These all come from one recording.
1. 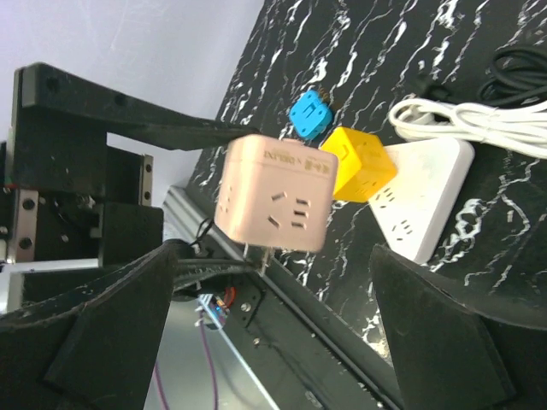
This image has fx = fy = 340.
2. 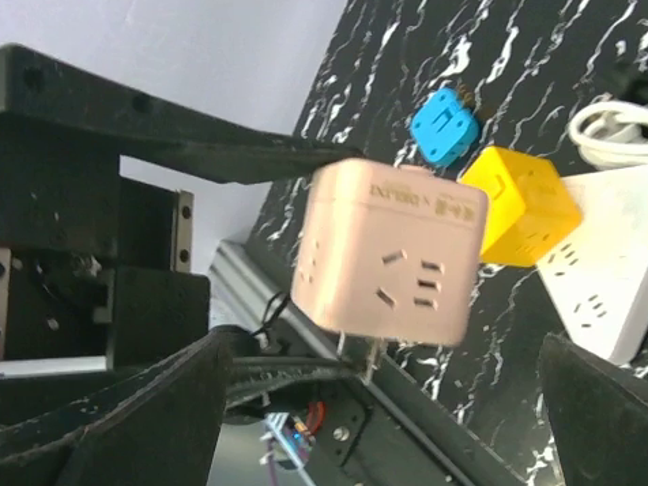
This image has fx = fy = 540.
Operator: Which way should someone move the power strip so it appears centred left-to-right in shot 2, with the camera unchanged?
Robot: left
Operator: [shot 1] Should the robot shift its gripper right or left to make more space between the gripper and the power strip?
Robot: left
